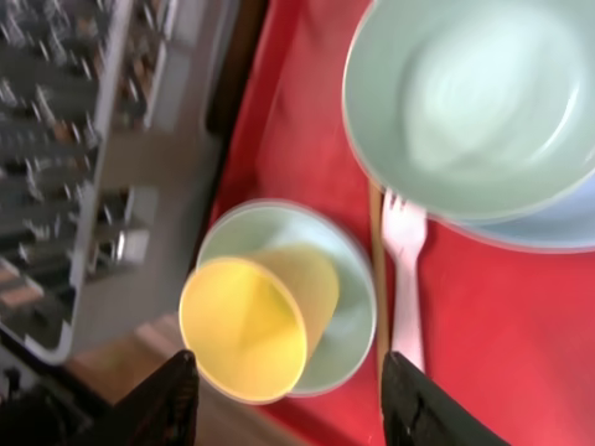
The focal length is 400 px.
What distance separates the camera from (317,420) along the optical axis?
0.30 metres

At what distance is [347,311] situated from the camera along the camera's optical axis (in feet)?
0.83

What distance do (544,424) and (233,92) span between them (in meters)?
0.28

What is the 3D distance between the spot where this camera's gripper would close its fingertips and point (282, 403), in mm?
238

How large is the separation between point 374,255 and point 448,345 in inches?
2.78

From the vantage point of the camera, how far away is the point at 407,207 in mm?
237

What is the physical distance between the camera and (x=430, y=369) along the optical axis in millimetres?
257

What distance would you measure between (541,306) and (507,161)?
0.08 meters

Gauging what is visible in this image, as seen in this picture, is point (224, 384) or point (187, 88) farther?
point (187, 88)

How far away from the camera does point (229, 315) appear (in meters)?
0.22

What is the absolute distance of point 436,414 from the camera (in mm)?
64

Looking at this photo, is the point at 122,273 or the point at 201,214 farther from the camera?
the point at 201,214

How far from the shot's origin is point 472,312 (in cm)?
24.1

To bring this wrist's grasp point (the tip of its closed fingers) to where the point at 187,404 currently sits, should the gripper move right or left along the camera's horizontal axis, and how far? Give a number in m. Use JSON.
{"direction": "left", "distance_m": 0.021}

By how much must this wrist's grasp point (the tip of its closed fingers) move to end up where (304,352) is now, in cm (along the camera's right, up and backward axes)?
(0.5, -2.7, -9.6)

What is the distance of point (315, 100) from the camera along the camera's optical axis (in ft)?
0.84

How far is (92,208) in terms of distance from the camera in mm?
216

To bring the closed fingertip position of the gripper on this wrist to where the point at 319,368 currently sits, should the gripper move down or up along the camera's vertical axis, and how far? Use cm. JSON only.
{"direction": "down", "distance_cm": 5.6}

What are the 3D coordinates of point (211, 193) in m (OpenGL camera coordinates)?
(-0.065, 0.022, -0.301)

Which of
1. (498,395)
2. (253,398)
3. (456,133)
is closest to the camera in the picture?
(253,398)

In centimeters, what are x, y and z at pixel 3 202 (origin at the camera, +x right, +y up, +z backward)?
(-23.9, 1.7, -31.7)

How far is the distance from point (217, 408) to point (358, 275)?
0.615ft

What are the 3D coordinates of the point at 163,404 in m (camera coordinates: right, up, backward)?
(-0.024, -0.032, -0.070)

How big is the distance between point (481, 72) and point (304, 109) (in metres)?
0.10

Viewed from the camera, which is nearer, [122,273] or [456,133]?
[456,133]

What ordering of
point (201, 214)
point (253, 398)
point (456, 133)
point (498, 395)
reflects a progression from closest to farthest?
point (253, 398), point (456, 133), point (498, 395), point (201, 214)
